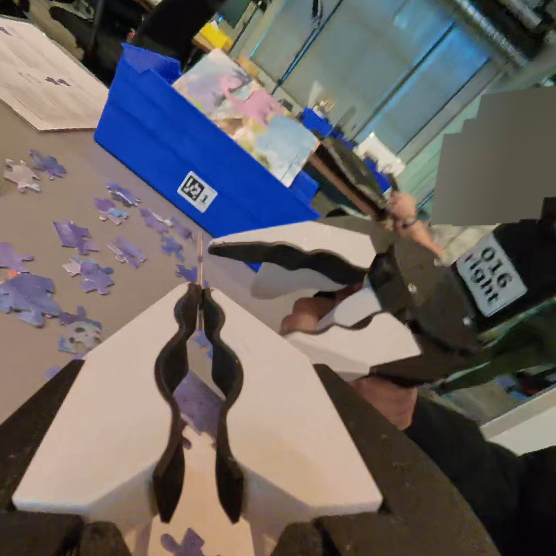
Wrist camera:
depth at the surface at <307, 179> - 64.9 centimeters
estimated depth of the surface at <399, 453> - 7.5 centimeters
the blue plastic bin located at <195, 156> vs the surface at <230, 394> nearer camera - the surface at <230, 394>
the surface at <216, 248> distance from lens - 18.2 centimeters
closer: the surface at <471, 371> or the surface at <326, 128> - the surface at <326, 128>
